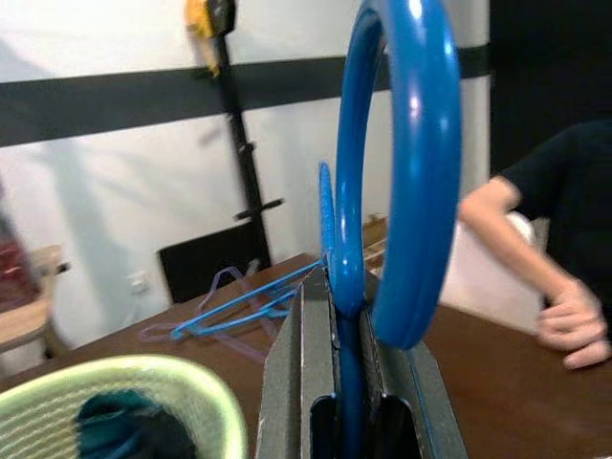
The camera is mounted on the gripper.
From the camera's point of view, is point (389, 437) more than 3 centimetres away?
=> yes
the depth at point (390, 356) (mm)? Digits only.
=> 71
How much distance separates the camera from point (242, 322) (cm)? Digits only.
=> 61.6
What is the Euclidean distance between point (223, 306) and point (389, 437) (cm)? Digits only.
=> 63.5
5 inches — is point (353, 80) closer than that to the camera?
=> yes
